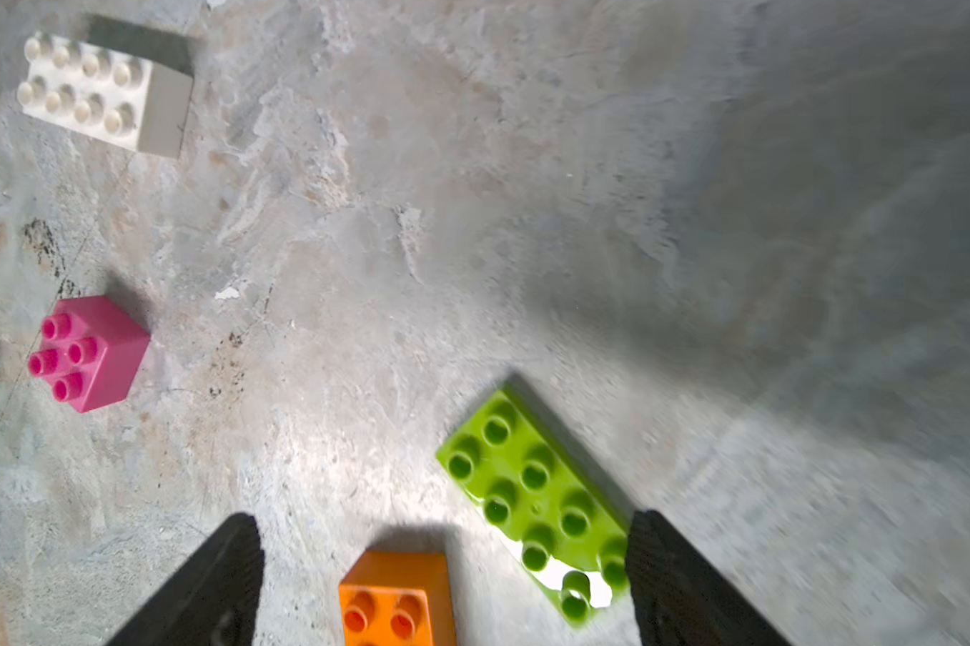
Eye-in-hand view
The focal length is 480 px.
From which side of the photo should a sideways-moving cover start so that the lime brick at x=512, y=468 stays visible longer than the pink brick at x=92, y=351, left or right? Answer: left
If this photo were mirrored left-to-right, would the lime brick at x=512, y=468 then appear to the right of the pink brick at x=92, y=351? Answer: no
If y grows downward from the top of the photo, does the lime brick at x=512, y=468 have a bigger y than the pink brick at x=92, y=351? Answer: yes
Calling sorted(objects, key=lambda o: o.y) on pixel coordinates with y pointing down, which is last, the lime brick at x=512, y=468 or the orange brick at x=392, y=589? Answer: the orange brick
